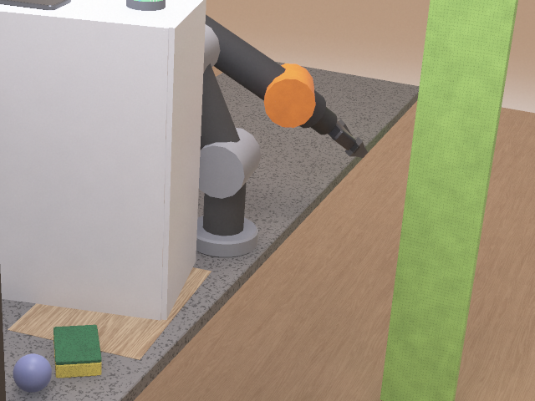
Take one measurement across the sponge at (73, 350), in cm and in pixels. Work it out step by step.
True span ≈ 6.9 cm
Endpoints: (55, 352), (100, 349)
Apparent span = √((100 − 55)² + (352 − 349)²) = 45 px
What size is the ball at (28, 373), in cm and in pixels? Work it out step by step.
True span ≈ 5.5 cm
Endpoints: (12, 373), (51, 373)
Apparent span = 51 − 12 = 39 px
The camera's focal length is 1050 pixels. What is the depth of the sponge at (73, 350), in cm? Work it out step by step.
Distance from the camera = focal length × true span / apparent span = 1050 × 6.9 / 45 = 161.0 cm
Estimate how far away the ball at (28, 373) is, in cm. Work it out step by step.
Distance from the camera = focal length × true span / apparent span = 1050 × 5.5 / 39 = 148.1 cm
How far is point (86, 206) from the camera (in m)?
1.718
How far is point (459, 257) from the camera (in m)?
2.933
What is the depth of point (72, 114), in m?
1.658
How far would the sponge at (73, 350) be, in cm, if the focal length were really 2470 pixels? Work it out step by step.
Distance from the camera = focal length × true span / apparent span = 2470 × 6.9 / 45 = 378.7 cm
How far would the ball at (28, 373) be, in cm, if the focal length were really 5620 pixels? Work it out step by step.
Distance from the camera = focal length × true span / apparent span = 5620 × 5.5 / 39 = 792.6 cm
